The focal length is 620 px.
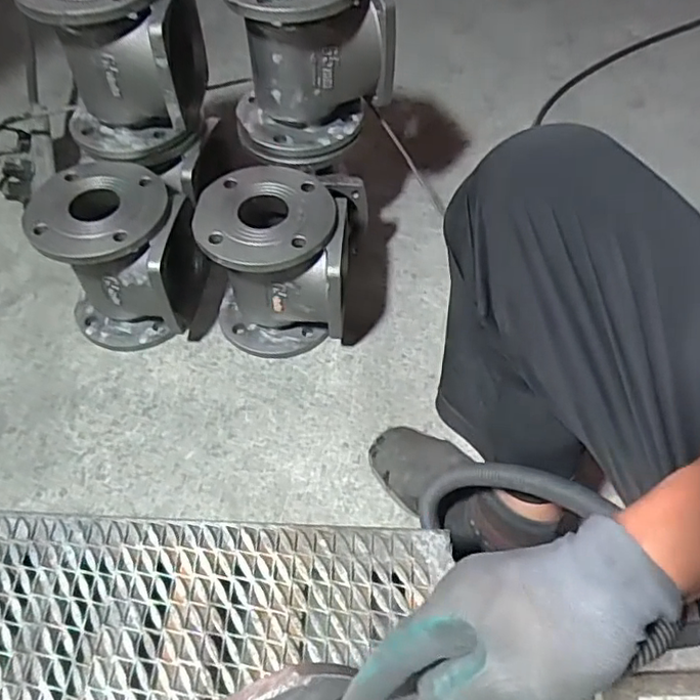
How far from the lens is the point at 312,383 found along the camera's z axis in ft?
2.80

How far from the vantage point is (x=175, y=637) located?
498mm

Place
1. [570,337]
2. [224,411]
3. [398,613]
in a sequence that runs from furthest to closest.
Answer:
[224,411], [398,613], [570,337]

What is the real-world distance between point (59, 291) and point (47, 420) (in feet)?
0.73

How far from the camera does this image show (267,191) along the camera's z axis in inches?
30.80

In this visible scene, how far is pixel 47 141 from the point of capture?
1.00 m

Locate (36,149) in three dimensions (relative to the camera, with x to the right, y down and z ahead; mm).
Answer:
(-507, -324, 1003)

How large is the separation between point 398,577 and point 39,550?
313 mm

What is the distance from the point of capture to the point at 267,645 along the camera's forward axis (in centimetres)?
49.5

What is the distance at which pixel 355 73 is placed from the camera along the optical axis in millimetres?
753

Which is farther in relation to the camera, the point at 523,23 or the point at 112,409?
the point at 523,23

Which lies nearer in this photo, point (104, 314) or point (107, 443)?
point (107, 443)

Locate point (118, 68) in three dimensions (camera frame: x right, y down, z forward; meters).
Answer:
(-0.273, -0.332, 0.731)

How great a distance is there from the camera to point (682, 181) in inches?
41.14

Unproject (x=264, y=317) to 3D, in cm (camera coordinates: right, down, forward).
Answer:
(-11.9, -4.5, 86.7)

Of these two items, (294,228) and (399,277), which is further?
(399,277)

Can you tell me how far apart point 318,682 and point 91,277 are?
0.62 m

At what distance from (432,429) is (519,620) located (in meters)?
0.52

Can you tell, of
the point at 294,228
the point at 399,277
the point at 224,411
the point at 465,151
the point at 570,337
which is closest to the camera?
the point at 570,337

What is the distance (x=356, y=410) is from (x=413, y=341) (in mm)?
139

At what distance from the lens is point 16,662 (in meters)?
0.49

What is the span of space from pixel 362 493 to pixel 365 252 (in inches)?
14.84

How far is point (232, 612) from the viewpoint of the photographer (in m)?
0.51
